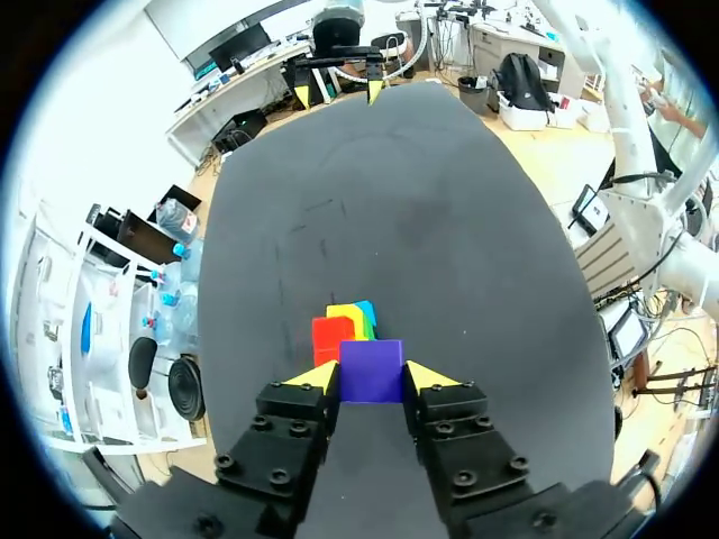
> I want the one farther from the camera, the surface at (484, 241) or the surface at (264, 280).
The surface at (264, 280)
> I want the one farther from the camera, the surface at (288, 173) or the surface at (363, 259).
The surface at (288, 173)
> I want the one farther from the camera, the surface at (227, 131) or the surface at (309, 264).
The surface at (227, 131)
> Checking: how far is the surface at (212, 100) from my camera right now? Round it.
185 cm
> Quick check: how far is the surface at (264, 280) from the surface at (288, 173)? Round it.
24 cm
